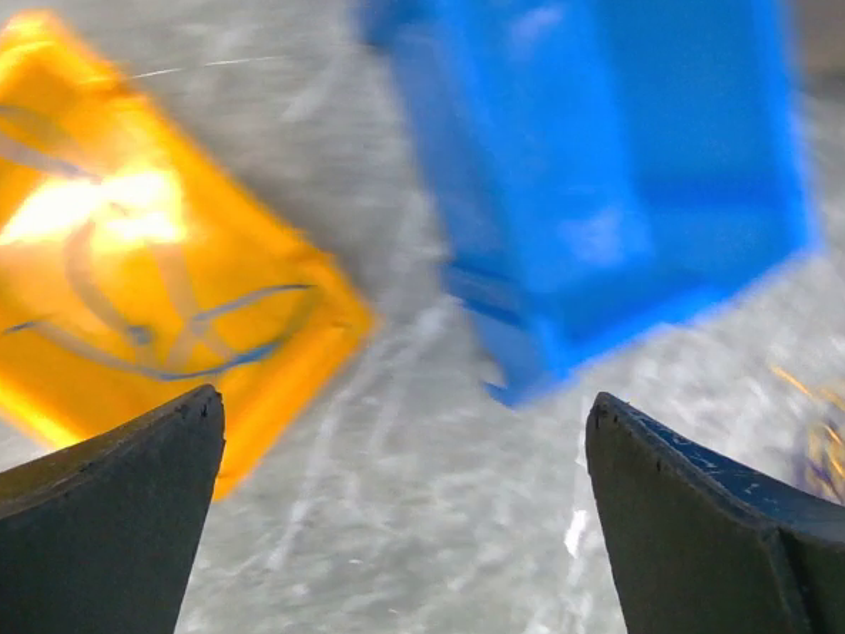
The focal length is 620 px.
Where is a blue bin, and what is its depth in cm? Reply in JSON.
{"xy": [597, 93], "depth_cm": 35.7}
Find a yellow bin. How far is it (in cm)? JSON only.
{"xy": [56, 260], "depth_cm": 28.5}
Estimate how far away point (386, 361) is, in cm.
34.9
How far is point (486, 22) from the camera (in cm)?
32.8
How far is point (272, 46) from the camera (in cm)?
30.1
